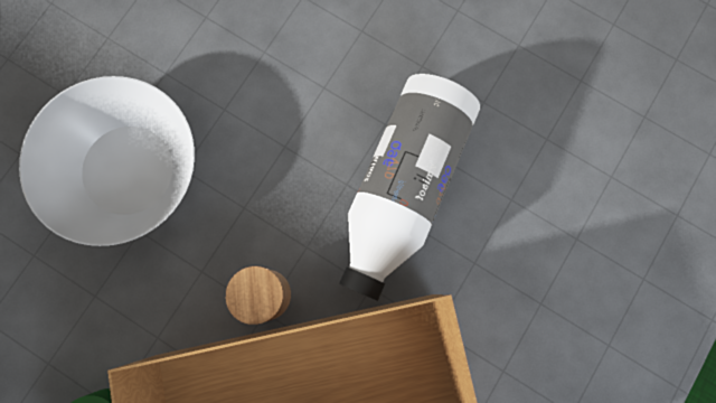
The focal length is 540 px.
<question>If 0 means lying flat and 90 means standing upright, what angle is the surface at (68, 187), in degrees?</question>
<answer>48</answer>
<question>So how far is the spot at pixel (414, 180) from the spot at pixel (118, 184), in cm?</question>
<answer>23</answer>
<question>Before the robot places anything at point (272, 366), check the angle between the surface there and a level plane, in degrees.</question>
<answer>0</answer>
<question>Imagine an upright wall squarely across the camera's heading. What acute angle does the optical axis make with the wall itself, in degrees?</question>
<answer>10</answer>
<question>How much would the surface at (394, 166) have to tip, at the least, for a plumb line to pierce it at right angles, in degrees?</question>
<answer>24</answer>
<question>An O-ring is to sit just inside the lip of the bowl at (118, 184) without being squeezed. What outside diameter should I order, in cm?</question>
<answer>12</answer>
